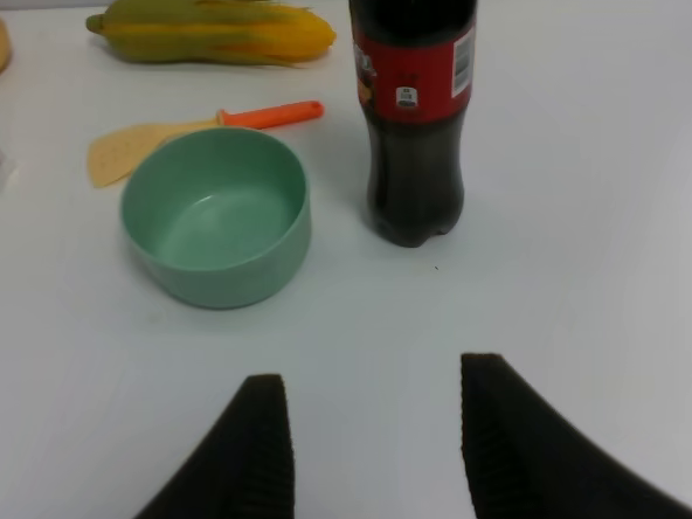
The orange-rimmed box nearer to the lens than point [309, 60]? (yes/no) no orange-rimmed box in this image
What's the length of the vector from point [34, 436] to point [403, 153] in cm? 25.2 cm
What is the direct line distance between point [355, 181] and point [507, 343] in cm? 15.9 cm
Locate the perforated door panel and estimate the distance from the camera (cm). can't see any perforated door panel
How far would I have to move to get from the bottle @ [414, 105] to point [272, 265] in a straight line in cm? 12.5 cm
